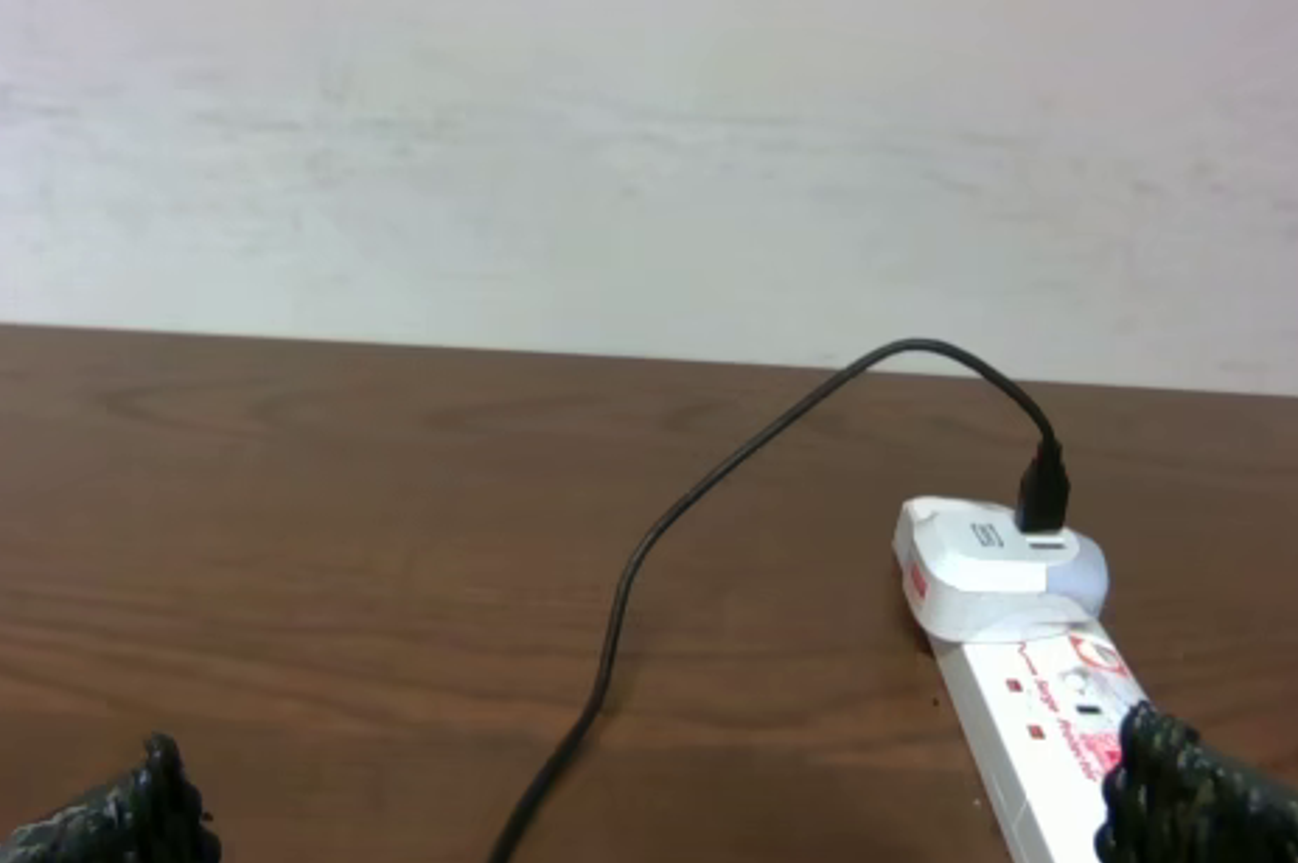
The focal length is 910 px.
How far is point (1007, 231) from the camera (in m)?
0.56
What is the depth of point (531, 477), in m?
0.47
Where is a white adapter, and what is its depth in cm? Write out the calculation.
Pixel: (1002, 587)
Edges: (969, 738), (1128, 674)
Apparent span = sqrt((1128 - 969)**2 + (738 - 674)**2) = 171 px
Actual span ~ 6.3 cm
Distance from the camera = focal length * actual span / apparent span = 910 * 6.3 / 171 = 33.5 cm
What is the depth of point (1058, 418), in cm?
56.6
